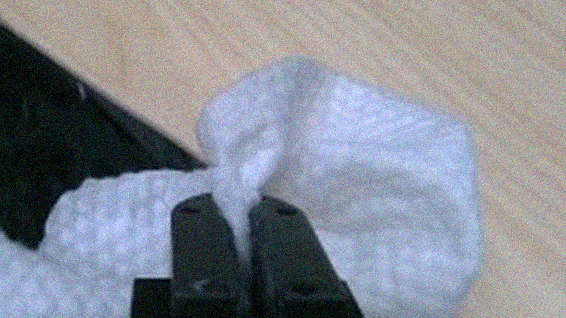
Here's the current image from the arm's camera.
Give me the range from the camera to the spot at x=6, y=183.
11.6 cm
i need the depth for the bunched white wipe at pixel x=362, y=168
10.0 cm
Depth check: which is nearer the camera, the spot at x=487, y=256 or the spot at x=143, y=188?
the spot at x=143, y=188
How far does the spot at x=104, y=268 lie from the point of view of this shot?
9.1 cm
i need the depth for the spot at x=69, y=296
8.6 cm
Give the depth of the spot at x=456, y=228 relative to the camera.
10.0 cm
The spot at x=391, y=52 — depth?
19.6 cm
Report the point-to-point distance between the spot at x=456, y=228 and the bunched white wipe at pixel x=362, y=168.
1.7 cm
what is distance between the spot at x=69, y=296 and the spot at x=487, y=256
10.6 cm
